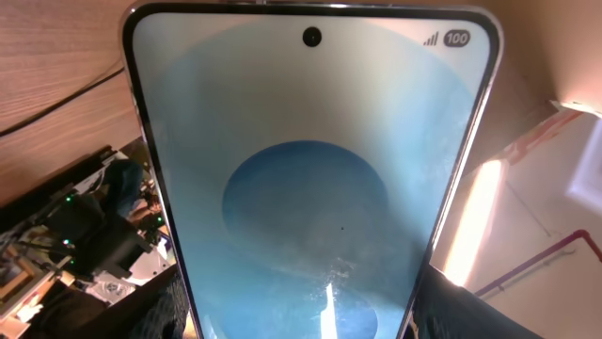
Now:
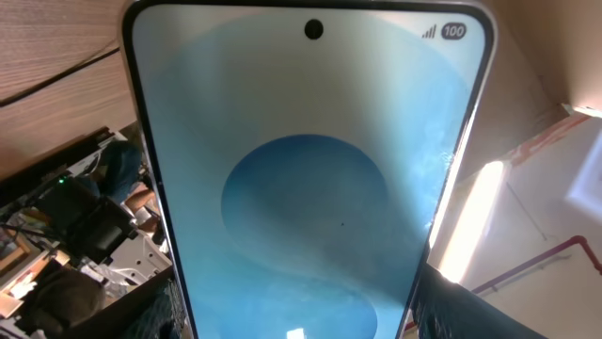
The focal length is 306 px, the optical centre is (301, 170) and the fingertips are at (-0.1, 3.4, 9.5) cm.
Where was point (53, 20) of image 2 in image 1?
[62, 49]
